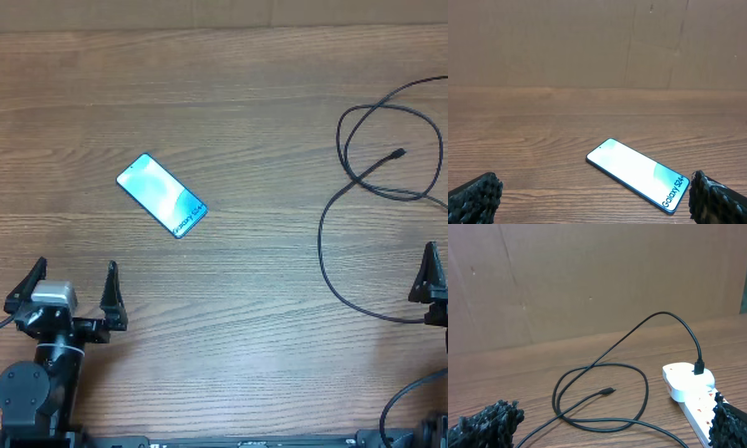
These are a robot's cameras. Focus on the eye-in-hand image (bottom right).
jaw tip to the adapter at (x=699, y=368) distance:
0.251 metres
